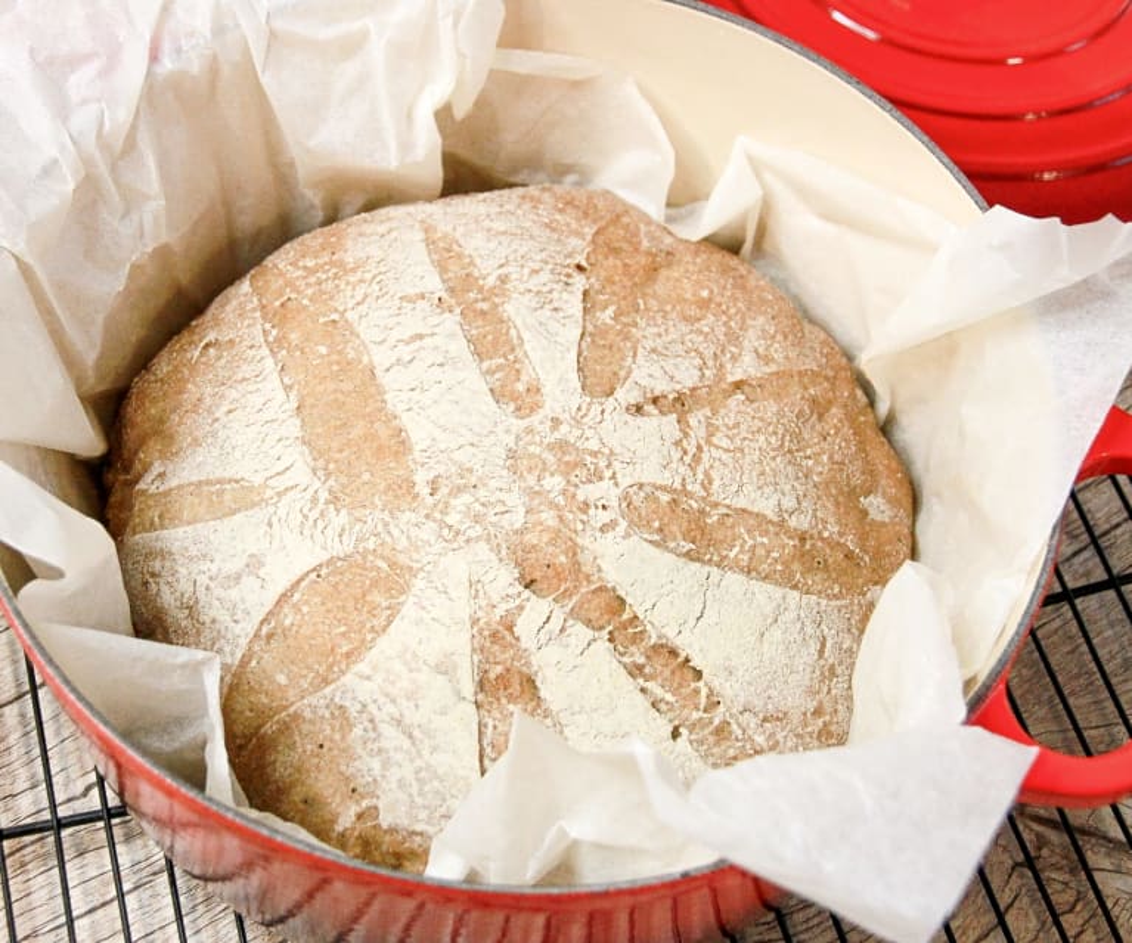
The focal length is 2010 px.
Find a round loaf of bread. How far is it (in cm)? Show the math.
Pixel: (502, 505)
Edge pixels: (112, 529), (909, 487)
Span in pixels = √((909 - 112)² + (529 - 487)²) = 798 px
Actual span ≈ 20.5 cm
Depth = focal length × actual span / span in pixels = 2010 × 20.5 / 798 = 51.6 cm
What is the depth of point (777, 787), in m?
0.42
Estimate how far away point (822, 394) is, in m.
0.56
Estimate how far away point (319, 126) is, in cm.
57.0
